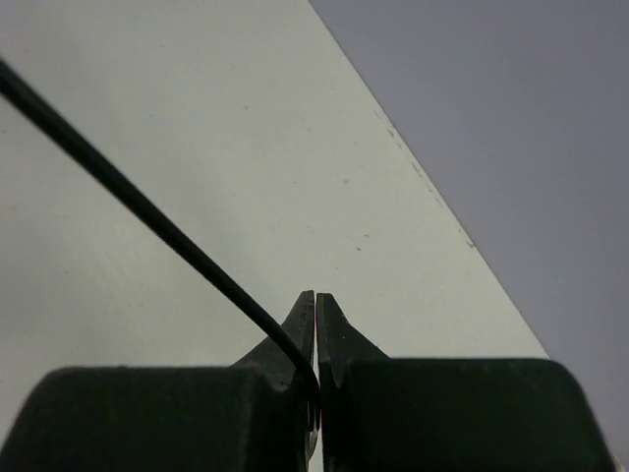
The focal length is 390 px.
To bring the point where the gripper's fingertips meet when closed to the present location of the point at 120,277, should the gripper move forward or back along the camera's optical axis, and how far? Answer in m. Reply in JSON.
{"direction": "forward", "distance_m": 0.256}

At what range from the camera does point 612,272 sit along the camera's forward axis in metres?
0.499

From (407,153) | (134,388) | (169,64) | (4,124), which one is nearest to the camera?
(134,388)

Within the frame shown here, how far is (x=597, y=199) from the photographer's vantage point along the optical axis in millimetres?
480

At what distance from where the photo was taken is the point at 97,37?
50.1cm

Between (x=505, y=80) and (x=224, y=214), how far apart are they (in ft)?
1.334

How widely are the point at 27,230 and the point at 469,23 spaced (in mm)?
584

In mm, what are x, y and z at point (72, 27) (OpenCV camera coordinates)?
(-318, -272, 491)

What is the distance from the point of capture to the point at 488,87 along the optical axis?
52.6cm

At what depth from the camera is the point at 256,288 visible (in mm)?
460

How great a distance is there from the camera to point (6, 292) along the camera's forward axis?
35.9 centimetres

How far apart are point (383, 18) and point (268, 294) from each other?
0.468 m

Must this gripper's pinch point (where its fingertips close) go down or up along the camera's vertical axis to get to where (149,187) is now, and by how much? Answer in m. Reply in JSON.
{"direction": "up", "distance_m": 0.084}

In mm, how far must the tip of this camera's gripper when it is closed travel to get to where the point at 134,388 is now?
117

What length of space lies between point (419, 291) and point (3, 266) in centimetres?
48.8

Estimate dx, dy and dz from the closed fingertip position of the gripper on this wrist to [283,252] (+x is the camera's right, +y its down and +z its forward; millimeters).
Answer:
(-44, -6, 344)

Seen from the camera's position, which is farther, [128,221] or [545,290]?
[545,290]

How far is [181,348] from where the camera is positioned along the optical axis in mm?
402

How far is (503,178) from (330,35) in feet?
1.302

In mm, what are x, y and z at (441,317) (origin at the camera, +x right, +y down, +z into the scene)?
(176, 113, 555)

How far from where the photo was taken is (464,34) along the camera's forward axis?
52.3 centimetres

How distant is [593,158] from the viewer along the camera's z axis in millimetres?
466

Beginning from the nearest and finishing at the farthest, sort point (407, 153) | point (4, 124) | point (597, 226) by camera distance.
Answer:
1. point (4, 124)
2. point (597, 226)
3. point (407, 153)

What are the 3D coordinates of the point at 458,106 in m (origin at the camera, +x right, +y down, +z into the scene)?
(0.206, -0.196, 0.570)

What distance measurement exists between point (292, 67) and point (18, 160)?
404mm

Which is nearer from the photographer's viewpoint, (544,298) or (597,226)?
(597,226)
